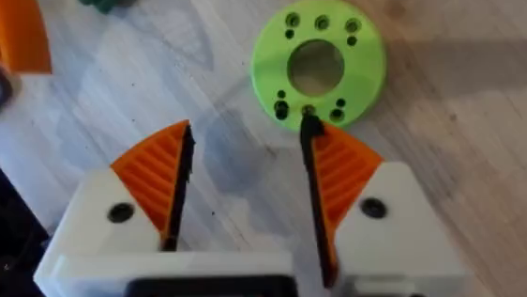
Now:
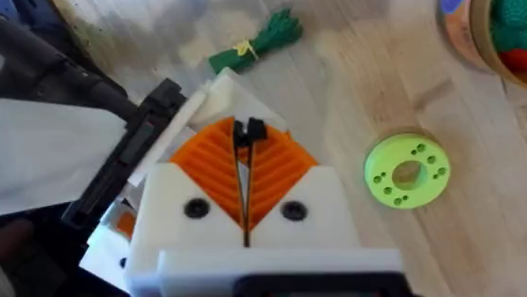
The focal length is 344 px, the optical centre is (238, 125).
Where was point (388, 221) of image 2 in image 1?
hidden
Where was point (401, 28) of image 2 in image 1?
out of view
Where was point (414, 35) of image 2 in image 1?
out of view
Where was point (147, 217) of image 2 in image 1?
on the gripper
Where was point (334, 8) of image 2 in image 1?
out of view
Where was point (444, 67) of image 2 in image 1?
out of view
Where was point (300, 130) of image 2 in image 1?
[218, 70]
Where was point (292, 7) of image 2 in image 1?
out of view
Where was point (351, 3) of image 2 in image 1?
out of view
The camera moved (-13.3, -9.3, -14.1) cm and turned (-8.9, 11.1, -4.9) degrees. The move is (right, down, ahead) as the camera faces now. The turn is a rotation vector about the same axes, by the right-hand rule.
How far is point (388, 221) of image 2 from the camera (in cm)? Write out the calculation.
Match in image 1: hidden, so can't triangulate
Estimated depth ≈ 42.1 cm
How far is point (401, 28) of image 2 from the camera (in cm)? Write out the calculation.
Match in image 1: out of view, so can't triangulate
Estimated depth ≈ 35.7 cm
